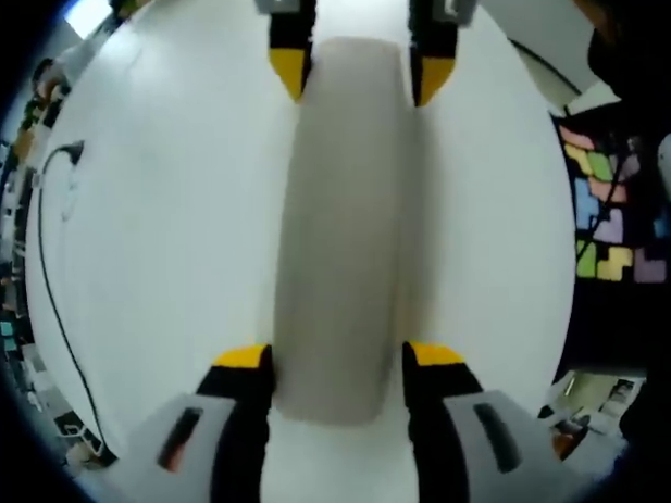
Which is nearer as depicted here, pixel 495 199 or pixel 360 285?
pixel 360 285

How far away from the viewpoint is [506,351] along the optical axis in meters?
0.117

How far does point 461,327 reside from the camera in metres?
0.119

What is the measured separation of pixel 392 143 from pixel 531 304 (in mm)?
151

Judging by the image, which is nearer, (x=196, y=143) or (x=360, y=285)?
(x=360, y=285)

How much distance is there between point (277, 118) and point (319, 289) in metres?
0.111

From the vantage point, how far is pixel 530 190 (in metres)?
0.123

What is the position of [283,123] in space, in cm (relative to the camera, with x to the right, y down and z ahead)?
(-3.4, -8.2, 12.7)

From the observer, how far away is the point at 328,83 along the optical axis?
101 mm

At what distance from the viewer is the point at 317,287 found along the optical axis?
0.094 meters

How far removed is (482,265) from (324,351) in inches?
4.16

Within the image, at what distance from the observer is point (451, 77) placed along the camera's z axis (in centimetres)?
12.8

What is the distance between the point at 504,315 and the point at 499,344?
2.2 centimetres

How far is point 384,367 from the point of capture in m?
0.095

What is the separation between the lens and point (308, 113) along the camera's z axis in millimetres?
101

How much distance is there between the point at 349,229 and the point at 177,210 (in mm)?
117

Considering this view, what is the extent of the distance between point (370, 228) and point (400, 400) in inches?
4.29

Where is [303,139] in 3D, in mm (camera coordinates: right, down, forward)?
(-15, -54, 100)

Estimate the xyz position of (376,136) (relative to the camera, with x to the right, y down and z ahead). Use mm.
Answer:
(20, -55, 98)

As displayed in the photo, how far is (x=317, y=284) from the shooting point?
0.309 feet

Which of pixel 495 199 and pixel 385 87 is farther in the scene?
pixel 495 199
